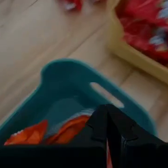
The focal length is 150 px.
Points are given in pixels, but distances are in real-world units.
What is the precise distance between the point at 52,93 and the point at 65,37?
0.08 m

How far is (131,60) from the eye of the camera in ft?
0.57

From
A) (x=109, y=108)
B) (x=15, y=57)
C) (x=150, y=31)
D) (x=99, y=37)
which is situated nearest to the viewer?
(x=109, y=108)

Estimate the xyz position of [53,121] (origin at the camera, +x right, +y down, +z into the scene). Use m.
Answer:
(-0.031, 0.038, 0.156)

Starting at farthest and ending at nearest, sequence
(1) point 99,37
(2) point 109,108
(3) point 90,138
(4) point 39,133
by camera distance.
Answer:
(1) point 99,37
(4) point 39,133
(2) point 109,108
(3) point 90,138

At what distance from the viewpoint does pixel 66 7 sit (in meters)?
0.20

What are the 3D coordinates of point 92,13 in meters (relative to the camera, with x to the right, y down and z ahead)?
(0.012, -0.100, 0.213)

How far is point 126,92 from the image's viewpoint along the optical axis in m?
0.18

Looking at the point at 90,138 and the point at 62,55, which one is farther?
the point at 62,55

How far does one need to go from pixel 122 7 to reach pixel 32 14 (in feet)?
0.38

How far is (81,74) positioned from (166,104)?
0.12 meters

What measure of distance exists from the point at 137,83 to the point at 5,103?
0.15 meters

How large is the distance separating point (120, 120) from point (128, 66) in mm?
129

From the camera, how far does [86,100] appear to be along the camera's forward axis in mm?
161

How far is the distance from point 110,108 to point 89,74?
1.51 inches

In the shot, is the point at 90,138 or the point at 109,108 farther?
the point at 109,108

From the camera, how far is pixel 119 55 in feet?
0.59

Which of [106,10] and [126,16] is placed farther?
[106,10]

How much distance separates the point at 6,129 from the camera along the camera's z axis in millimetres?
133

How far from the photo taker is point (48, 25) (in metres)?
0.20

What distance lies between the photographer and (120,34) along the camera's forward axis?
147mm

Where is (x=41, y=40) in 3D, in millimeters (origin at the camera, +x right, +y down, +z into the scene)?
(-52, -54, 190)

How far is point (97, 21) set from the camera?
0.688ft
